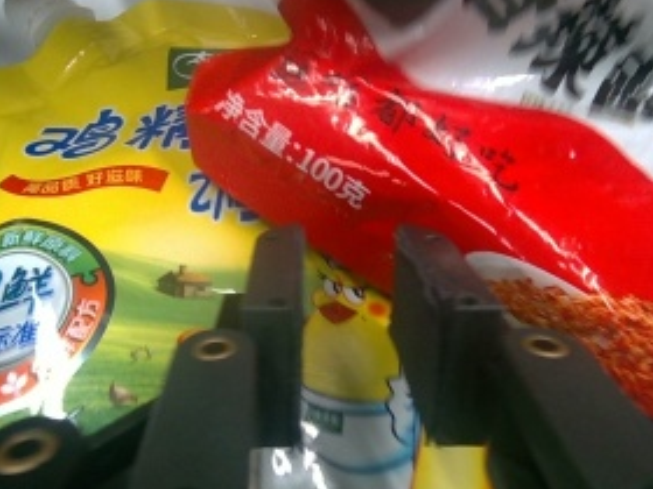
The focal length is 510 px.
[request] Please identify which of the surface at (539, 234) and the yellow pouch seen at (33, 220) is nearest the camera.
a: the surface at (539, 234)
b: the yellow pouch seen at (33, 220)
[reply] a
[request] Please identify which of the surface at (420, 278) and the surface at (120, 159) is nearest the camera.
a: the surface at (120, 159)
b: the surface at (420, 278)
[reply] b
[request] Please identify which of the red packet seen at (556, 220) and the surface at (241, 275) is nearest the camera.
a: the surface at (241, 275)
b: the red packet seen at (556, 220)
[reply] b
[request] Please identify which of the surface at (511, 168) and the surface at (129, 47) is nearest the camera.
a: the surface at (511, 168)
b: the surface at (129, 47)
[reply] a
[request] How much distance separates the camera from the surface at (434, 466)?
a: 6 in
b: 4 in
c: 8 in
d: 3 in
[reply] b
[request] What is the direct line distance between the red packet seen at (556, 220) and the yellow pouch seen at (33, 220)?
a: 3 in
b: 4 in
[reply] b
